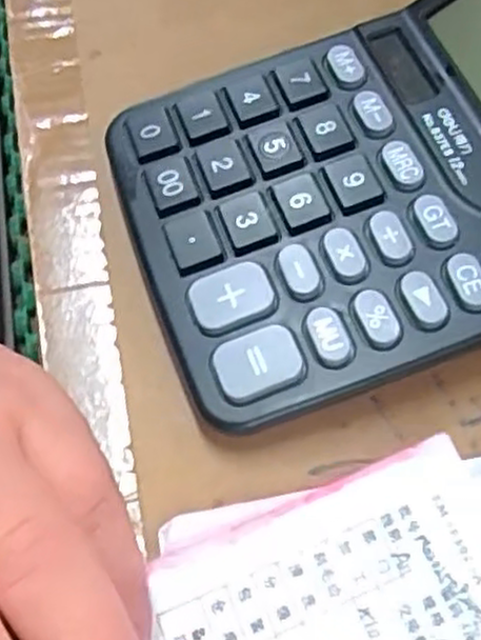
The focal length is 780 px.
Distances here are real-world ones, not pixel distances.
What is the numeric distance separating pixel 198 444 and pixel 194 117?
104 mm

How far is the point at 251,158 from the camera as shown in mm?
237

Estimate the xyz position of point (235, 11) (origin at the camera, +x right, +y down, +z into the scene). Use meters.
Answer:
(-0.002, -0.123, 0.302)

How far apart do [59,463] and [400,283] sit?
0.341 ft

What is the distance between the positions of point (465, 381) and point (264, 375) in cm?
6.2

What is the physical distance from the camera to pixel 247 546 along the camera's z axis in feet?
0.660

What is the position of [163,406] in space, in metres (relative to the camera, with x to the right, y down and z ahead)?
(-0.021, 0.024, 0.221)

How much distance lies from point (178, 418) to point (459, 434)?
0.079 meters

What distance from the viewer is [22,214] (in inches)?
10.17

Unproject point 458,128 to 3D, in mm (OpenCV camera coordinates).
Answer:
(67, -59, 234)

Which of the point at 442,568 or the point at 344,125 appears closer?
the point at 442,568

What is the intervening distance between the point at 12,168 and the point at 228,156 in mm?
81

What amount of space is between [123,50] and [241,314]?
0.128 meters

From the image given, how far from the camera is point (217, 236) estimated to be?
0.227m

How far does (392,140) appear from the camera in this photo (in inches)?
9.24

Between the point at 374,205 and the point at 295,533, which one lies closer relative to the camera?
the point at 295,533

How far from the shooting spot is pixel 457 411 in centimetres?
22.2

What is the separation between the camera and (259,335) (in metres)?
0.213

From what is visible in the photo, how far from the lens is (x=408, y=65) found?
0.246 metres

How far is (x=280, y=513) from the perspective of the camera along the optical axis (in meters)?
0.206
